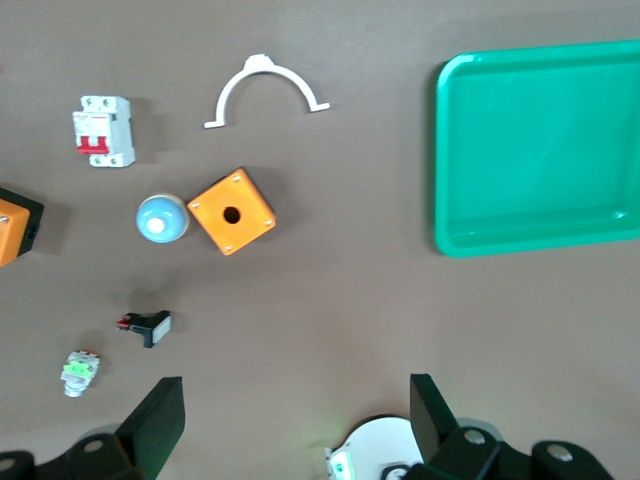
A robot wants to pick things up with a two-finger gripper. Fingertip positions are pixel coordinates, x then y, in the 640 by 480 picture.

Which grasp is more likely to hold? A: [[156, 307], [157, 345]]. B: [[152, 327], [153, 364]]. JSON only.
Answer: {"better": "A", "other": "finger_hits_object"}

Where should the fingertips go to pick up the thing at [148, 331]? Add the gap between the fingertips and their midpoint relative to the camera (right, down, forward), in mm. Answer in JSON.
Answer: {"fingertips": [[129, 308], [158, 346]], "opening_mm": 69, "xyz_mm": [-251, 121, 541]}

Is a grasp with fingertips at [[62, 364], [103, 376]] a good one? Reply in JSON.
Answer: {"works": true}

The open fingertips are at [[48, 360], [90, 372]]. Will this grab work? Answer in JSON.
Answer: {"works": false, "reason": "finger_hits_object"}

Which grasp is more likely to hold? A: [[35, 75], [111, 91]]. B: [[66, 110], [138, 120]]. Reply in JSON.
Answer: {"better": "B", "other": "slips"}

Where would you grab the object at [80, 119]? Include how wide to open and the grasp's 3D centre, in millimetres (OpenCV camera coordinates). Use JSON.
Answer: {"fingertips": [[71, 133], [139, 132]], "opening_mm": 76, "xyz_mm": [-249, -125, 440]}

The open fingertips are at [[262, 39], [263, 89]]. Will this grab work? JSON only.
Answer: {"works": true}

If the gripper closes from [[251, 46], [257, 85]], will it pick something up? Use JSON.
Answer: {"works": true}

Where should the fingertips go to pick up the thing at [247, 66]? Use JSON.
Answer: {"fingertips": [[254, 46], [261, 83]]}

